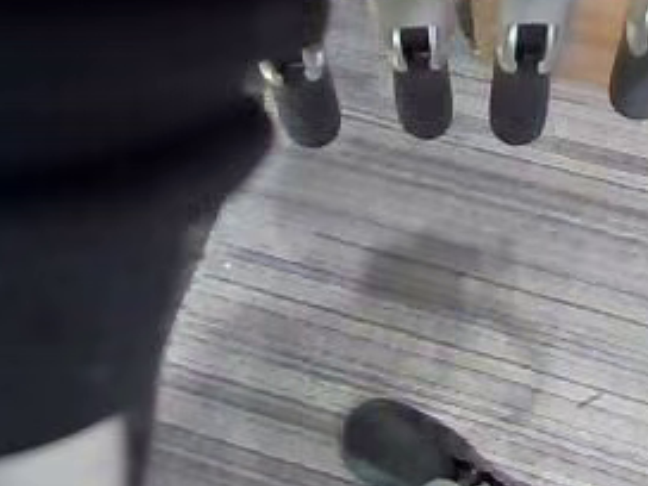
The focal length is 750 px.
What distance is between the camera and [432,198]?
1.950 ft

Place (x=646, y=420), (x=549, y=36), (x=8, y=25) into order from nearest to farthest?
(x=8, y=25) → (x=549, y=36) → (x=646, y=420)

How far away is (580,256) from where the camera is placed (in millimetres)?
563

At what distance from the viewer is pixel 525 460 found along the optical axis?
0.540 metres

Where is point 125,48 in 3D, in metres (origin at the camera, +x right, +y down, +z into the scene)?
(-0.014, -0.014, 0.057)

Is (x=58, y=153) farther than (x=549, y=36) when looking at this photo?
No

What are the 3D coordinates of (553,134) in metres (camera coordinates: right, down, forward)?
(0.189, -0.089, 0.596)

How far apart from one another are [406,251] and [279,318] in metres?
0.113

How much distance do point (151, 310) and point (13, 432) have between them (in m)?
0.014

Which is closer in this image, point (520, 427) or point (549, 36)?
point (549, 36)

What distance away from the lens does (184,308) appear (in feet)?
2.038

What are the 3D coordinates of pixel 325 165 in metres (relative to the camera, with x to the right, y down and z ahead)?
(0.002, -0.063, 0.619)

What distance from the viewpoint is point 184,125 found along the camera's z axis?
0.063 m

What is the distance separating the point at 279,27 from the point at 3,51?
0.025 m

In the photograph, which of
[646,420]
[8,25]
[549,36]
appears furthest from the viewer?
[646,420]

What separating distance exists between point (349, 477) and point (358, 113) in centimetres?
29.2

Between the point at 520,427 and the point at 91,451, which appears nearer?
the point at 91,451

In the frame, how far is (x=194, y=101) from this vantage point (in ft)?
0.206

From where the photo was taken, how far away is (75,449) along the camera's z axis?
2.59 inches

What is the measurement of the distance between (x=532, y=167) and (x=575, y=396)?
7.19 inches

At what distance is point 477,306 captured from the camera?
1.866 ft

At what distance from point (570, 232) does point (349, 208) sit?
0.583ft

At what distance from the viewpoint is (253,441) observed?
1.930ft
